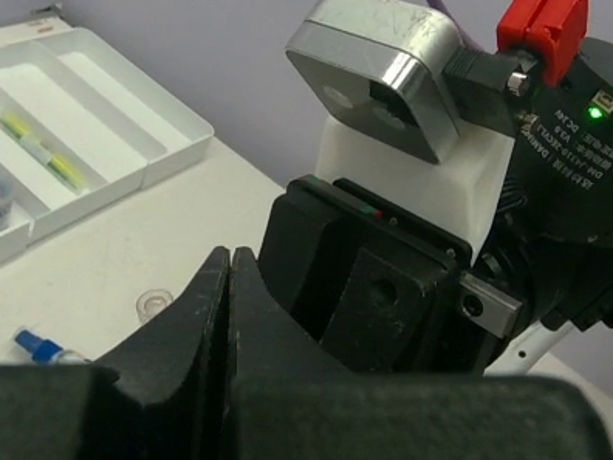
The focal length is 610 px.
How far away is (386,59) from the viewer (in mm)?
140

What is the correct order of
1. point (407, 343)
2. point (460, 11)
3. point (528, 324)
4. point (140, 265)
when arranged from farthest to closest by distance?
point (460, 11)
point (140, 265)
point (528, 324)
point (407, 343)

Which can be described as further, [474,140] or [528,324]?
[528,324]

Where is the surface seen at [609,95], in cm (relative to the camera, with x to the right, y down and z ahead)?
(9.3, -4.2, 19.1)

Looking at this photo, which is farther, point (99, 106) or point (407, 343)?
point (99, 106)

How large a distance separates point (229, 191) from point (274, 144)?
128 millimetres

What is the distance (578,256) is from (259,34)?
2.116 ft

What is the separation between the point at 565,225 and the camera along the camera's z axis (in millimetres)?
217

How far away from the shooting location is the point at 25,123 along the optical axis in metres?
0.686

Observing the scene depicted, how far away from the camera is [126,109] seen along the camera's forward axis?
32.17 inches

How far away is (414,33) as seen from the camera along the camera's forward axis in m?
0.139

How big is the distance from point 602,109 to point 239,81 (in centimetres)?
71.5

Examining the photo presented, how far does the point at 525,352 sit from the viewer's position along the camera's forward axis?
1.619 ft

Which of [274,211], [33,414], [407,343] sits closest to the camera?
[33,414]

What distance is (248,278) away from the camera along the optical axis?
0.395ft

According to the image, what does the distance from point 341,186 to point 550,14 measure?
0.077 metres

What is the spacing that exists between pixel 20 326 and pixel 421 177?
0.470 meters

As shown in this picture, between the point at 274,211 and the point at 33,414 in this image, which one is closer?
the point at 33,414

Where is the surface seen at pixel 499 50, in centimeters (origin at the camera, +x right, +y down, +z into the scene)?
(4.6, -4.3, 14.6)

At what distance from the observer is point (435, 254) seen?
0.162 metres

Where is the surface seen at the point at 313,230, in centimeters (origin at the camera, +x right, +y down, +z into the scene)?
(0.2, 0.0, 17.2)

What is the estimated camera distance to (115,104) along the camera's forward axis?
0.757 m
